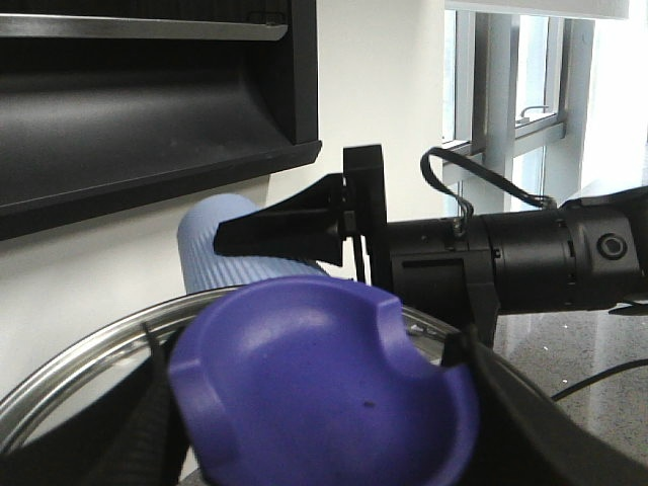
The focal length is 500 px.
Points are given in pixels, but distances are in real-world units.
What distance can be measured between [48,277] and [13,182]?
103mm

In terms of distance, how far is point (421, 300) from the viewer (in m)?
0.253

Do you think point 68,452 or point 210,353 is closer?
point 68,452

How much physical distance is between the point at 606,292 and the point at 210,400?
232 mm

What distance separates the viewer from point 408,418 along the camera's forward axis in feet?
0.297

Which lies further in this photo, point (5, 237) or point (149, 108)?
point (149, 108)

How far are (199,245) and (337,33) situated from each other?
40.9 centimetres

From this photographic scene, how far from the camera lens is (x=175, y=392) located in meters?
0.084

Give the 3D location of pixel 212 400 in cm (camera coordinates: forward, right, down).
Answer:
(8.4, -1.9, 3.0)

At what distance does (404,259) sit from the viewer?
0.835 ft

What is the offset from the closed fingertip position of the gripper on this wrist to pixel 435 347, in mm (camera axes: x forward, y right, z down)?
(75, 43, 15)

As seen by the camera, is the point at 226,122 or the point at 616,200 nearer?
the point at 616,200

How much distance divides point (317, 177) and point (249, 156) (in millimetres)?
172

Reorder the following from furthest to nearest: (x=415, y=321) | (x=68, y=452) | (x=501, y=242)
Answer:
(x=501, y=242), (x=415, y=321), (x=68, y=452)

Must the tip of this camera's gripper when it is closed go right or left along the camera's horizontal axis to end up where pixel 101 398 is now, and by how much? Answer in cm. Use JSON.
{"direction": "left", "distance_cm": 3.5}

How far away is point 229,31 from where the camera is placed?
0.411m

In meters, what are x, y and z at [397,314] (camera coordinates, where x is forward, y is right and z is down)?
(0.105, 0.015, 0.019)

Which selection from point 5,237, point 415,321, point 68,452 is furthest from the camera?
point 5,237

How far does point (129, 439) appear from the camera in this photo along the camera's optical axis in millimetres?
83

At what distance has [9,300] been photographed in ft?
1.234

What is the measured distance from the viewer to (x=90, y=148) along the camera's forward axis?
364 mm

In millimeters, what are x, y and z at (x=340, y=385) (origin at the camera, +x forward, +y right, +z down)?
(96, 3, 31)

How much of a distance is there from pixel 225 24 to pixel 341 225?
24.1cm

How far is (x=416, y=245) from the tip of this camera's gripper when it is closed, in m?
0.151

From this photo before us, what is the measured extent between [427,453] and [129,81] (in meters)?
0.392

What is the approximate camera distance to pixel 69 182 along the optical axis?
0.340m

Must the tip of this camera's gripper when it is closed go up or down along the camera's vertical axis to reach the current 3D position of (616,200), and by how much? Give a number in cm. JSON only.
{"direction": "up", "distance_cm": 4.4}
